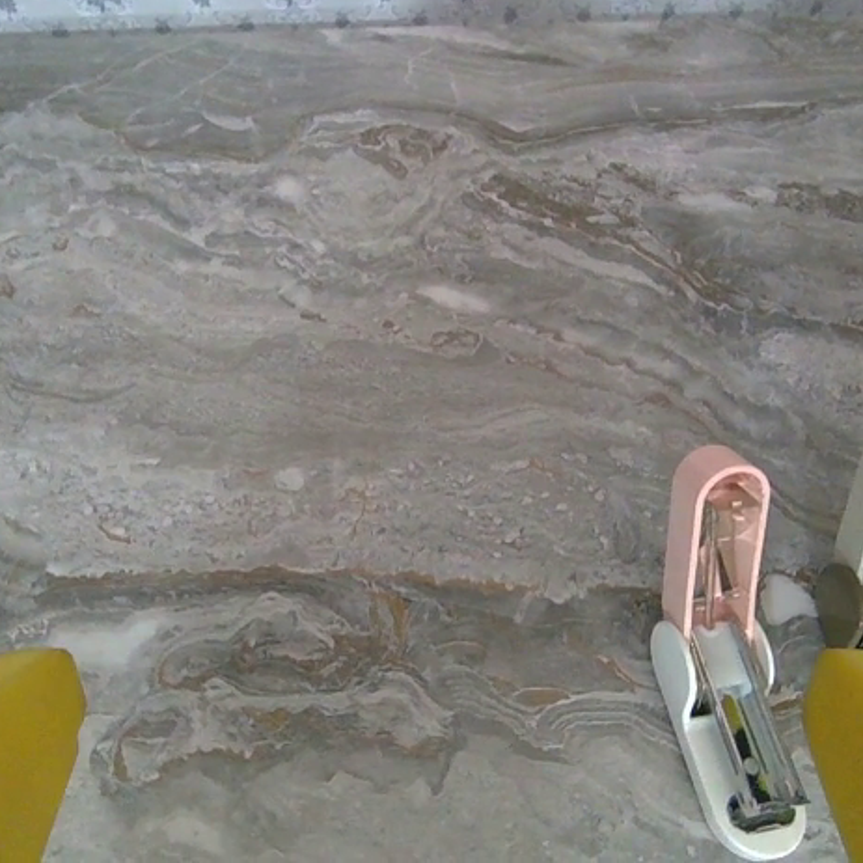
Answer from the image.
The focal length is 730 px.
> Is the pink-and-white stapler at pixel (726, 677) further left than the gripper is? Format: JSON
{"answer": false}
> After a 20 cm push forward along its pointing axis, is the end effector still shy of the pink-and-white stapler at pixel (726, 677)? Format: JSON
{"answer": false}
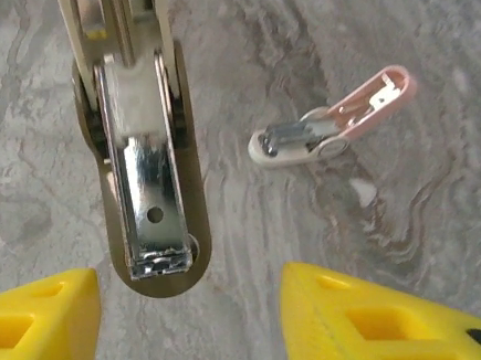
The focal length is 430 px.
> Is the stapler at pixel (145, 190) further left than the gripper is? Format: JSON
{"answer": true}
> After a 4 cm push forward along its pointing axis, is the end effector still shy of the stapler at pixel (145, 190)? Format: JSON
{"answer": false}
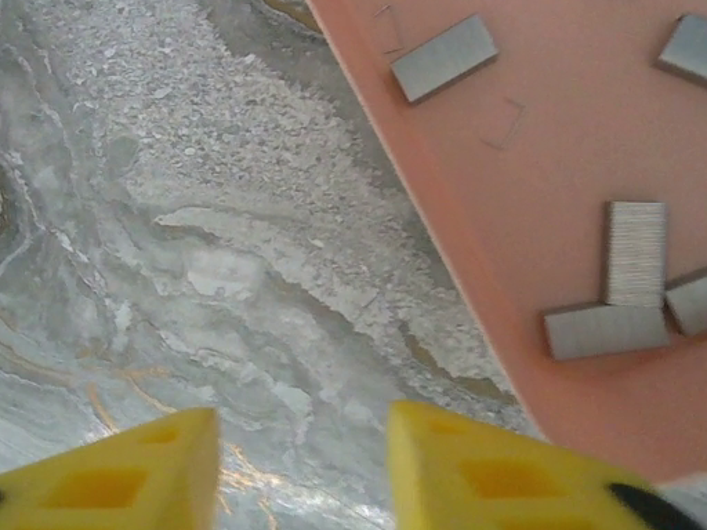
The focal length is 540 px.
> Is the staples further left than the gripper is? Format: JSON
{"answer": false}
> After a 3.9 cm push forward along its pointing axis, is the end effector still shy of the salmon tray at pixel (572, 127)? Format: JSON
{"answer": true}
